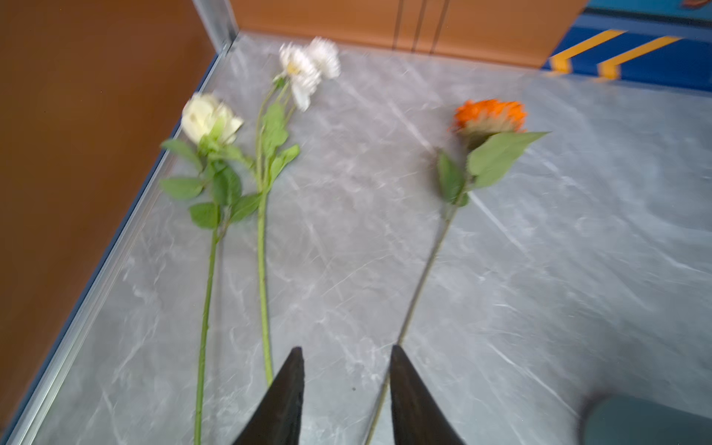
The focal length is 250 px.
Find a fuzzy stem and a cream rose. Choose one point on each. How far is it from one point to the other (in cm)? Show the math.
Fuzzy stem: pixel (216, 238), depth ≈ 30.8 cm
Cream rose: pixel (204, 110), depth ≈ 33.8 cm
Difference in the image plane ≈ 16.3 cm
Depth difference = 33.8 − 30.8 = 3.0 cm
Straight-line distance = √(difference in the image plane² + depth difference²) = √(16.3² + 3.0²) = 16.6 cm
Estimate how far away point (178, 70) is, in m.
0.423
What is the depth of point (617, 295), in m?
0.290
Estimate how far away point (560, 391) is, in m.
0.254
